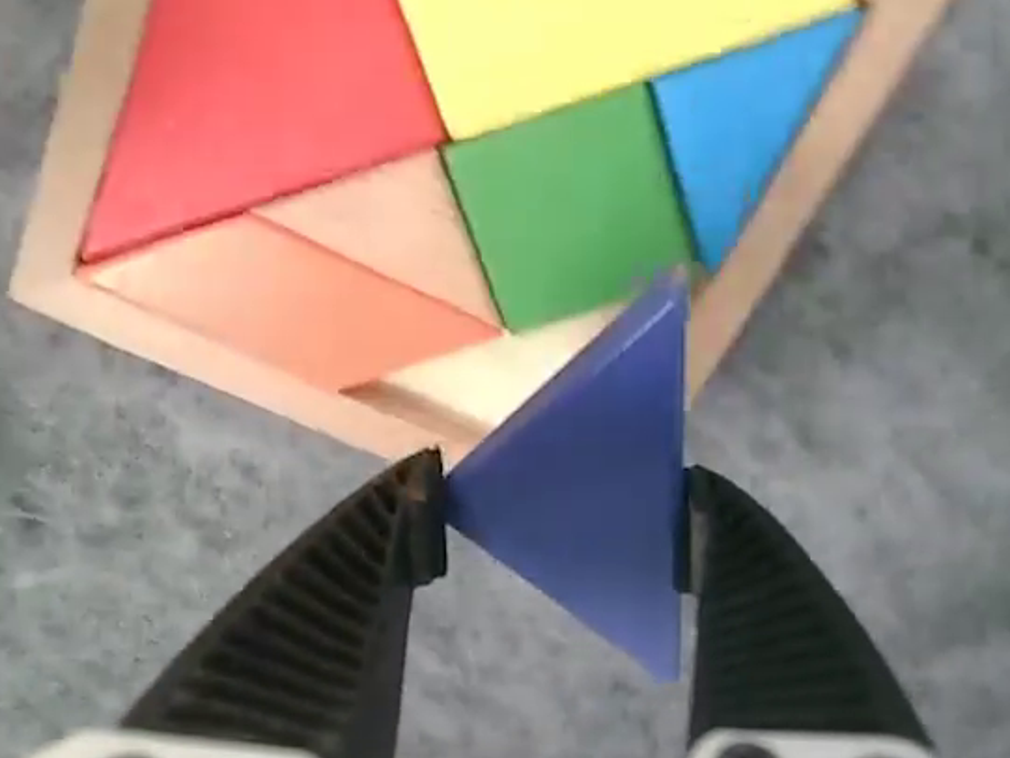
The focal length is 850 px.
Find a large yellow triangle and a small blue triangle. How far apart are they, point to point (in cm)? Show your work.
Large yellow triangle: at (544, 6), depth: about 13.9 cm
Small blue triangle: at (734, 109), depth: about 14.7 cm
Difference across the image: about 3.6 cm
Depth difference = 14.7 - 13.9 = 0.8 cm
Distance = sqrt(difference across the image^2 + depth difference^2) = sqrt(3.6^2 + 0.8^2) = 3.7 cm
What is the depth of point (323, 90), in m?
0.144
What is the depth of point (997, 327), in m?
0.168
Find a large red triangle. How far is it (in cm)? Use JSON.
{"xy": [277, 81], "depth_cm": 14.4}
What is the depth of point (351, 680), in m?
0.086
